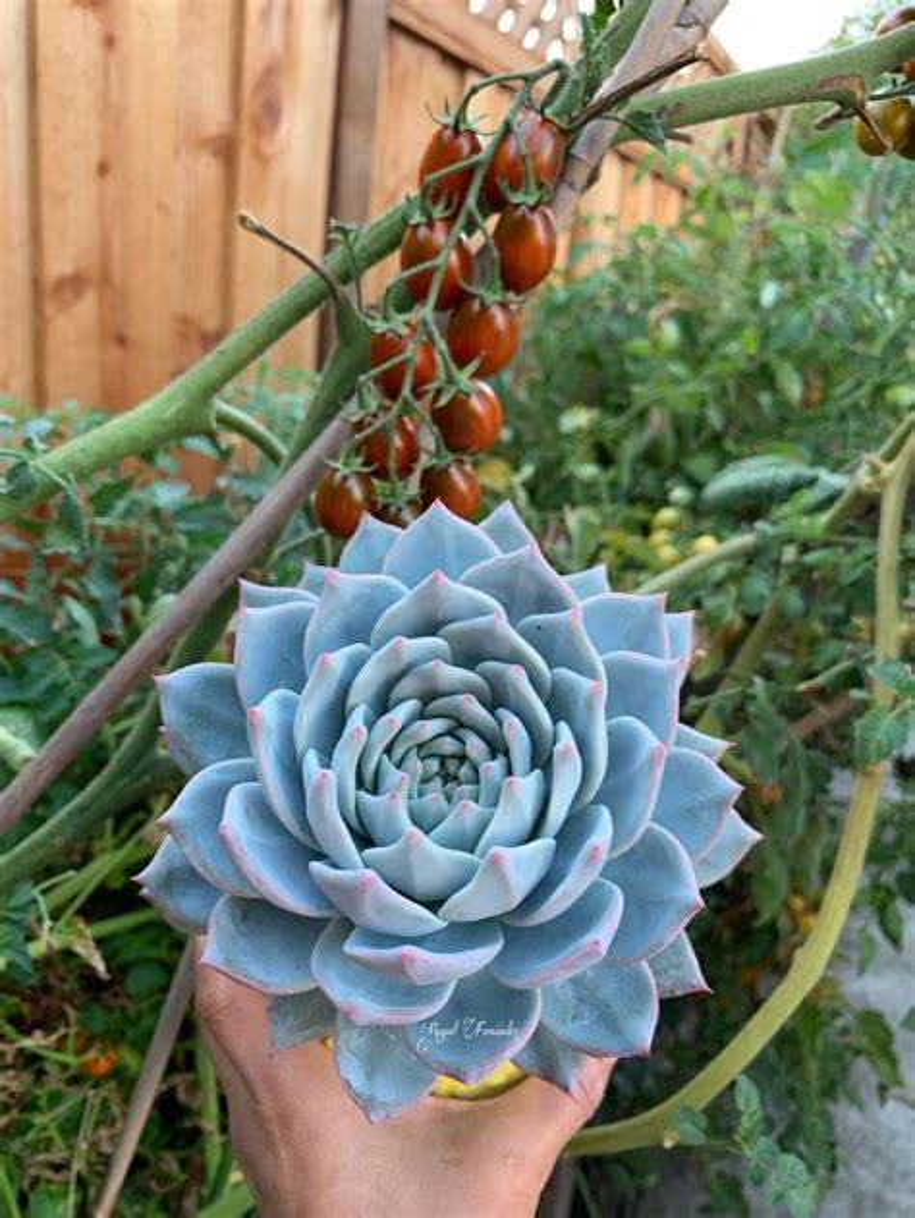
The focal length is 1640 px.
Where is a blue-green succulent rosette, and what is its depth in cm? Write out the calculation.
Location: (446, 811)
Edges: (255, 585), (643, 1049)
Size in pixels = sqrt((643 - 255)**2 + (1049 - 585)**2) = 605 px
Physical size ~ 16.3 cm
Distance from the camera = focal length * physical size / size in pixels = 1640 * 16.3 / 605 = 44.2 cm
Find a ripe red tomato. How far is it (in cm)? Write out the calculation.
Location: (514, 165)
Edges: (487, 197), (558, 128)
Size in pixels = sqrt((558 - 487)**2 + (197 - 128)**2) = 99 px
Physical size ~ 3.2 cm
Distance from the camera = focal length * physical size / size in pixels = 1640 * 3.2 / 99 = 53.0 cm
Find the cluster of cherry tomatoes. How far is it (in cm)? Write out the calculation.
Location: (458, 338)
Edges: (385, 520), (531, 110)
Size in pixels = sqrt((531 - 385)**2 + (520 - 110)**2) = 435 px
Physical size ~ 14.3 cm
Distance from the camera = focal length * physical size / size in pixels = 1640 * 14.3 / 435 = 53.9 cm
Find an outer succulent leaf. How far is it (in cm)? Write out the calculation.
Location: (429, 952)
Edges: (348, 954), (500, 948)
Size in pixels = sqrt((500 - 348)**2 + (954 - 948)**2) = 152 px
Physical size ~ 3.9 cm
Distance from the camera = focal length * physical size / size in pixels = 1640 * 3.9 / 152 = 42.1 cm
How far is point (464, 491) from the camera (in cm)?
55.2
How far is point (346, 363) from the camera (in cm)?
58.3
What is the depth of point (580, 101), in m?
0.526
